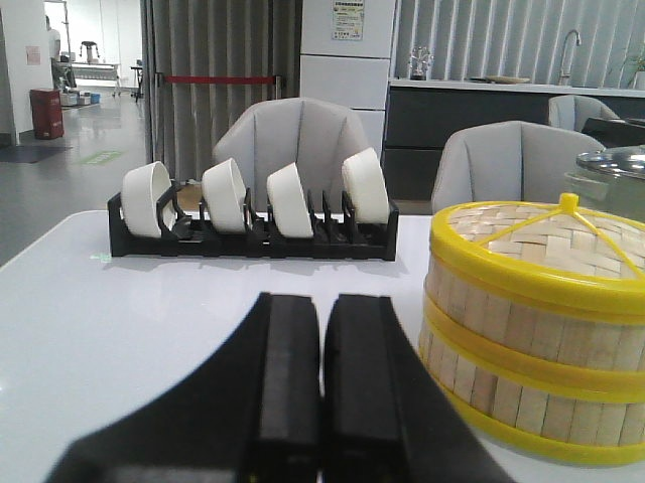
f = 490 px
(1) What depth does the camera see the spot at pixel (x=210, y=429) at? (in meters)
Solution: around 0.068 m
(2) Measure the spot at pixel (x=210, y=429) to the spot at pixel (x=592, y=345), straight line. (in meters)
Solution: around 0.338 m
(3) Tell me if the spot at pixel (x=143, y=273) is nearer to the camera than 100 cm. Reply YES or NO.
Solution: YES
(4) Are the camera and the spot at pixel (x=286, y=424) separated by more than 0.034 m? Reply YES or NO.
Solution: YES
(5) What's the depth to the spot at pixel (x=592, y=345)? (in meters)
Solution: around 0.337 m
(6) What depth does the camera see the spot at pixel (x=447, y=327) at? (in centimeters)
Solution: around 40.9 cm
